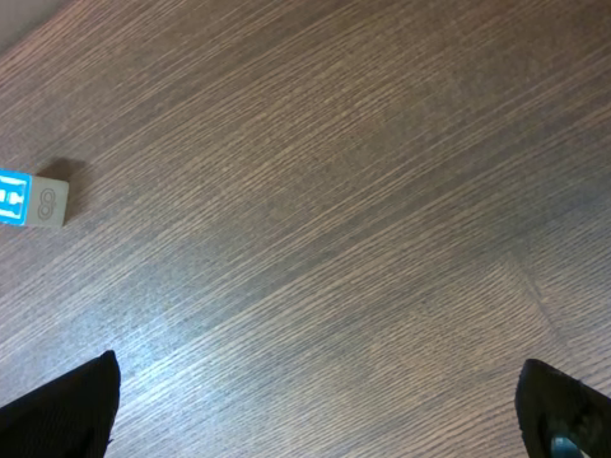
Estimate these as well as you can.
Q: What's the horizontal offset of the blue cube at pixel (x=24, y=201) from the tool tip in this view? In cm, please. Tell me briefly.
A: Approximately 17.2 centimetres left.
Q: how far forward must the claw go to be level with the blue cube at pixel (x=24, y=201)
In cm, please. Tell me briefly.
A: 15.1 centimetres.
